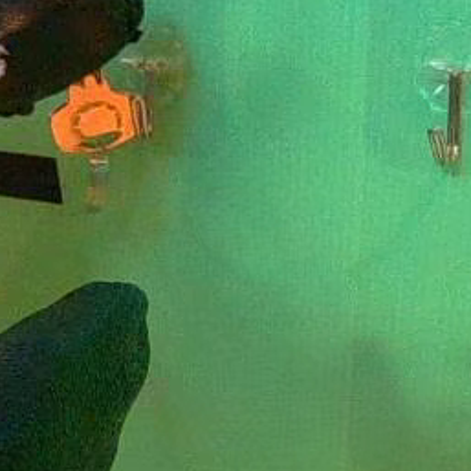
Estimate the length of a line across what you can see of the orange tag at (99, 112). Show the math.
Physical size ~ 2.8 cm
Edge pixels: (53, 131), (138, 97)
Size in pixels = sqrt((138 - 53)**2 + (131 - 97)**2) = 92 px
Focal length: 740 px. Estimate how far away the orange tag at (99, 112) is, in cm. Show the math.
Depth = focal length * physical size / size in pixels = 740 * 2.8 / 92 = 22.5 cm
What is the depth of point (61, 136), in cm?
22.9
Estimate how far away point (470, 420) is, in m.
0.237
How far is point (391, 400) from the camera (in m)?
0.249
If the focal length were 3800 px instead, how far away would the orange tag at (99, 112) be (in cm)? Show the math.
Depth = focal length * physical size / size in pixels = 3800 * 2.8 / 92 = 115.7 cm
